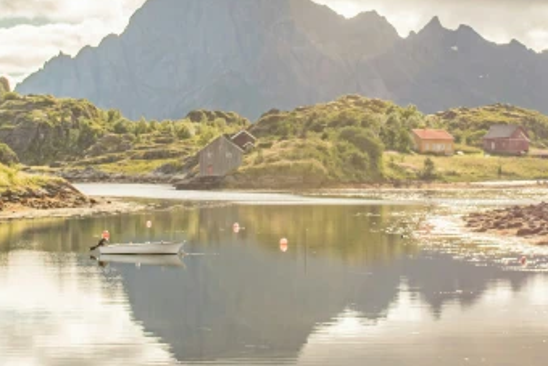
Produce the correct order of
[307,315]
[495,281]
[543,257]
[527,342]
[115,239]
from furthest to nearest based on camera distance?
[115,239]
[543,257]
[495,281]
[307,315]
[527,342]

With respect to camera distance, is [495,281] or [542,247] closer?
[495,281]

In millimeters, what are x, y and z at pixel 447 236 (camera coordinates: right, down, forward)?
(13905, 4250, 75422)

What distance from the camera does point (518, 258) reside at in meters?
56.8

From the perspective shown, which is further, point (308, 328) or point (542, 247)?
point (542, 247)

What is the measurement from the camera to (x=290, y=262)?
60.2 meters

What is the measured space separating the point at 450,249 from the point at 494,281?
17.5 metres

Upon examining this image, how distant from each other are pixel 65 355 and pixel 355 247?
39792 mm

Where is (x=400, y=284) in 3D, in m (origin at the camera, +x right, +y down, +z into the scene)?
(6.30, 5.02, 46.97)

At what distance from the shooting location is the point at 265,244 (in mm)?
72956

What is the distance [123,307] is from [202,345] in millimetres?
9751

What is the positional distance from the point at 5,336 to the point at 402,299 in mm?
17034

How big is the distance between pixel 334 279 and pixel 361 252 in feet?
47.2

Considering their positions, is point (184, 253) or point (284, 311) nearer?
point (284, 311)

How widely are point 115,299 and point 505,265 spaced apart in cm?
2288

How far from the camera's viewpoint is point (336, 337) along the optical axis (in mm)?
32935

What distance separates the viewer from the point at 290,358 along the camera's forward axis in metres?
29.5

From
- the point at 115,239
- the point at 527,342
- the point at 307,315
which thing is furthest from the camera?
the point at 115,239

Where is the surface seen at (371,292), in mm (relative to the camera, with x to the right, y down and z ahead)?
(4607, 5135, 44603)

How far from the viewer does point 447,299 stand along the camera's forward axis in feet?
136

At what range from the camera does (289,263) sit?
59.3 metres

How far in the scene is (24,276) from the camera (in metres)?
51.0

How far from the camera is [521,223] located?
78.6 meters
